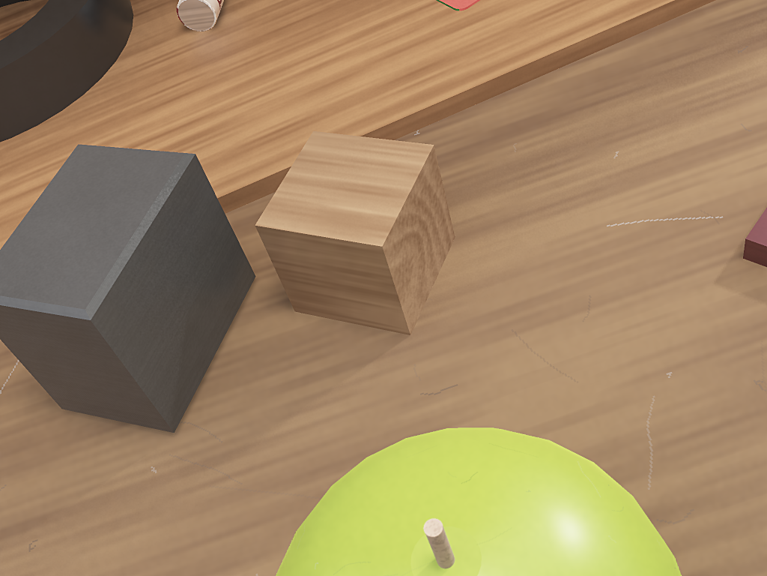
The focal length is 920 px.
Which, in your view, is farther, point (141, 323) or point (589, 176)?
point (589, 176)

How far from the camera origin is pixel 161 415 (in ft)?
0.723

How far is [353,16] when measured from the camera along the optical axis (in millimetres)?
316

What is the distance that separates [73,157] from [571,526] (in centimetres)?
15.6

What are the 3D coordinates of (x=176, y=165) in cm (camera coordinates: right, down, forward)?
(-4.9, -2.9, 21.7)

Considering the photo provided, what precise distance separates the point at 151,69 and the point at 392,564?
24.0cm

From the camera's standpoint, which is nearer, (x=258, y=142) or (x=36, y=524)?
(x=36, y=524)

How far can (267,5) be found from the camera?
33.3 centimetres

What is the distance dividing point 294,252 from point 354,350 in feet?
0.098

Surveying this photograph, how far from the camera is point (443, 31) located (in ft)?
0.983

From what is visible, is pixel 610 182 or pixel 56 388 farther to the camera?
pixel 610 182

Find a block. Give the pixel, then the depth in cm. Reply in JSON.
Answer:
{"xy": [122, 284], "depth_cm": 20.1}

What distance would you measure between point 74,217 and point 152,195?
0.062ft

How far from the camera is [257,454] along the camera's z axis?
8.63 inches

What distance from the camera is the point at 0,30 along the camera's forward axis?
0.363m

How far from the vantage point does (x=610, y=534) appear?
131mm

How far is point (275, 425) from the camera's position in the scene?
22.3cm

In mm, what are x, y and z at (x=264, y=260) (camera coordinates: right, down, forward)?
(-33, -8, 260)
